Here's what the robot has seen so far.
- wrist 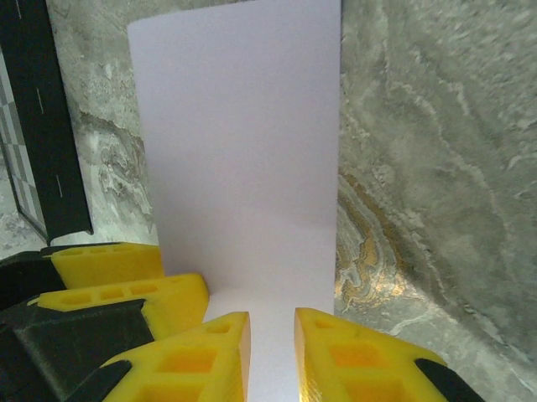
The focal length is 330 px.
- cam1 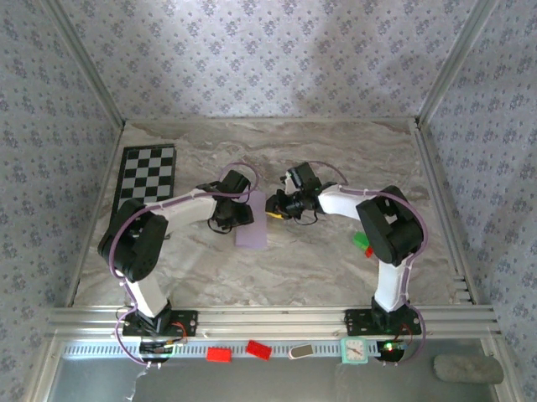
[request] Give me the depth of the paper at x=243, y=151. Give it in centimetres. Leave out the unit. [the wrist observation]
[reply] 12.4
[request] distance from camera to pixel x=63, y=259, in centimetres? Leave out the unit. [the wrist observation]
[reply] 16.0
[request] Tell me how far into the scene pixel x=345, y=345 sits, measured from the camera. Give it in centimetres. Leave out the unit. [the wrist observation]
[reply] 7.1
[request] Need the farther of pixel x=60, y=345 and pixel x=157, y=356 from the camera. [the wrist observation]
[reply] pixel x=60, y=345
